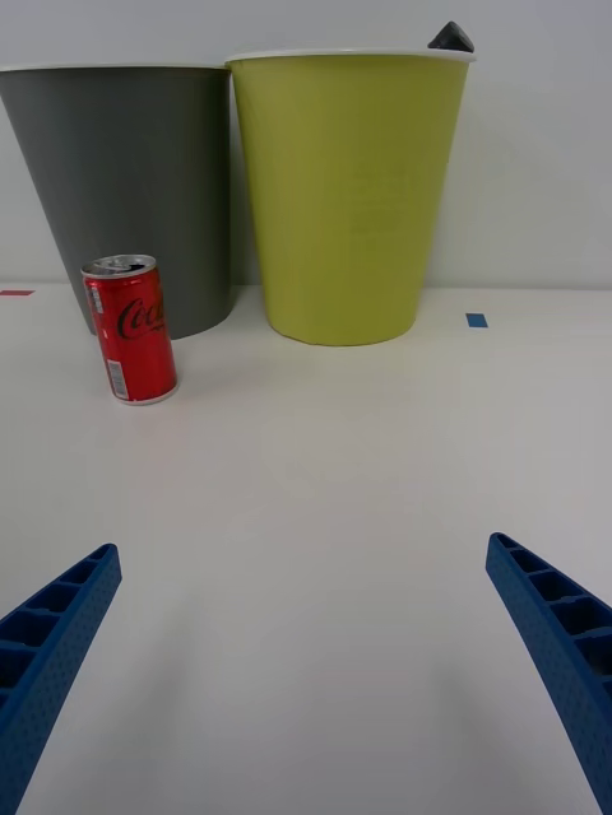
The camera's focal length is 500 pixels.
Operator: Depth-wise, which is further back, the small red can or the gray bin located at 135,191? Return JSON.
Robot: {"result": "gray bin"}
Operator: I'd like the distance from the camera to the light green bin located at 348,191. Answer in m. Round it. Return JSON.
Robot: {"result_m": 0.39}
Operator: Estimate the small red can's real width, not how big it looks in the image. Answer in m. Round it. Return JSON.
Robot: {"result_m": 0.05}
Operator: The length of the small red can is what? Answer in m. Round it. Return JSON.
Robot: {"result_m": 0.11}
